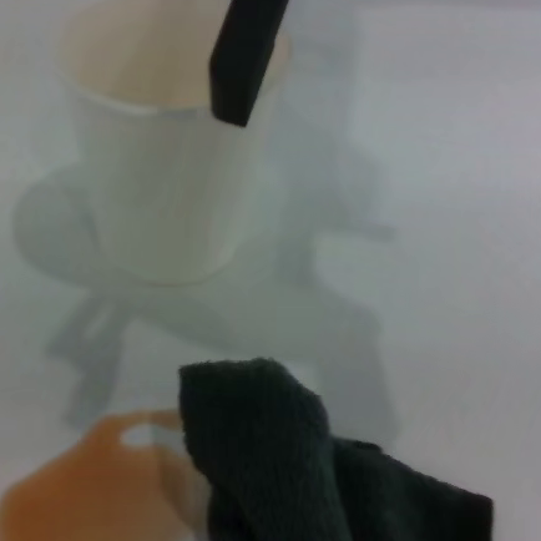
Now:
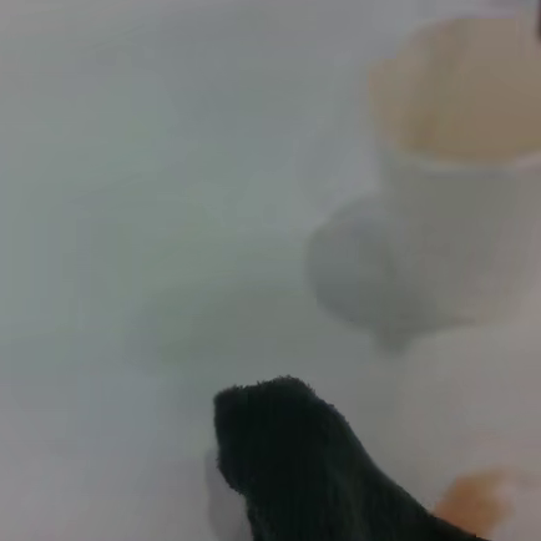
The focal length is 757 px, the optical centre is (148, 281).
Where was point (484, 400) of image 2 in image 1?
[147, 353]
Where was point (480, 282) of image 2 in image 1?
[160, 239]
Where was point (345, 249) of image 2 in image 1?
[59, 203]
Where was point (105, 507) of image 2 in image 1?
out of view
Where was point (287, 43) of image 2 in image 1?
[54, 7]
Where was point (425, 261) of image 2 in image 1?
[114, 211]
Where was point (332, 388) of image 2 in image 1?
[10, 328]
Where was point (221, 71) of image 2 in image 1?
out of view
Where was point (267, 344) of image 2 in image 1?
out of view
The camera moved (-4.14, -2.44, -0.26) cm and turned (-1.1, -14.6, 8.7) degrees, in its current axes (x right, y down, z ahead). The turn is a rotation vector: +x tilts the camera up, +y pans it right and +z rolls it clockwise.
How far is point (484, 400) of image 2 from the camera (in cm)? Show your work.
Match in image 1: (147, 353)
Lens distortion: small
Corrected for the turn = (147, 353) rotated by (1.1, 14.6, -8.7) degrees = (354, 325)
Disparity in x = 354 - 484 = -130 px
Pixels from centre = 354 - 148 = 206 px
Depth = (focal length * move right - pixels from centre * move ahead) / disparity = (757 * (-4.14) - 206 * (-0.26)) / (-130) = (-3133.98 - (-53.56)) / (-130) = -3080.42 / (-130) = 23.7 cm
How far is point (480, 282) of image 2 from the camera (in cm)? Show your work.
Match in image 1: (160, 239)
Lens distortion: small
Corrected for the turn = (160, 239) rotated by (1.1, 14.6, -8.7) degrees = (349, 206)
Disparity in x = 349 - 480 = -131 px
Pixels from centre = 349 - 148 = 201 px
Depth = (focal length * move right - pixels from centre * move ahead) / disparity = (757 * (-4.14) - 201 * (-0.26)) / (-131) = (-3133.98 - (-52.26)) / (-131) = -3081.72 / (-131) = 23.5 cm
